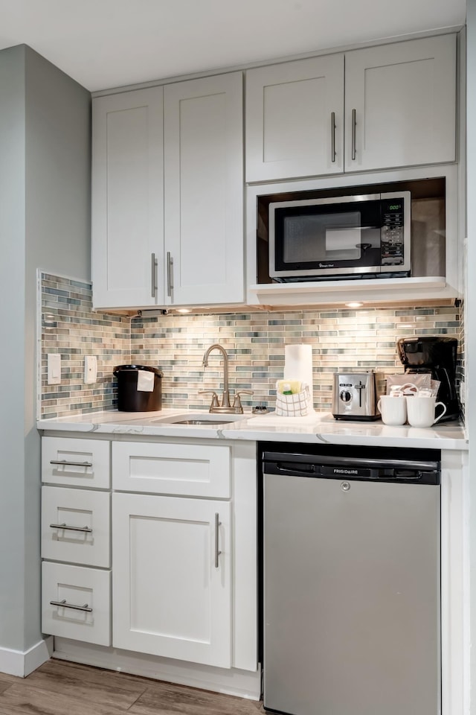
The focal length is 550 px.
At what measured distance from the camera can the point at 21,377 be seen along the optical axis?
2154mm

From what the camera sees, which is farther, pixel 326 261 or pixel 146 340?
pixel 146 340

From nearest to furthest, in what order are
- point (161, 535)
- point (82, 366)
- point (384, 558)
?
point (384, 558)
point (161, 535)
point (82, 366)

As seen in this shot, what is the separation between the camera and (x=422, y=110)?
79.9 inches

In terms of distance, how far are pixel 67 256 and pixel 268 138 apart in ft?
3.27

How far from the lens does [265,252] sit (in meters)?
2.38

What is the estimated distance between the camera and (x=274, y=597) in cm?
188

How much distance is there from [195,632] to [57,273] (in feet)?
5.03

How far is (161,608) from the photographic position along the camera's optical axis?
2.06 metres

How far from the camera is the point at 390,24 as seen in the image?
2002mm

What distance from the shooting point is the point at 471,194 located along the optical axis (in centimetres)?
172

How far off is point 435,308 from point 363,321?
0.31 metres

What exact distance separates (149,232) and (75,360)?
66cm

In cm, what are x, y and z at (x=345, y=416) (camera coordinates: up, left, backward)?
(-24, -44, -224)

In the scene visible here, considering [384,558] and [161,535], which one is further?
[161,535]

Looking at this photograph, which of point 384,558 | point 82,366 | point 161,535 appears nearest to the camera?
point 384,558

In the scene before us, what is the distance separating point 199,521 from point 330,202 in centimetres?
130

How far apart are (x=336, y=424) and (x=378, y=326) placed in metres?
0.55

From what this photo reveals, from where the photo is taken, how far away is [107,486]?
2.15 meters

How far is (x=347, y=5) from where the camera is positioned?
1.89 m

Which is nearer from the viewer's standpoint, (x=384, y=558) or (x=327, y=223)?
(x=384, y=558)

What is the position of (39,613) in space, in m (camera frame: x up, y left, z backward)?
(-1.04, 0.81, -2.23)

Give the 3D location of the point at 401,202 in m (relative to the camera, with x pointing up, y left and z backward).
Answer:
(0.56, -0.60, -2.00)
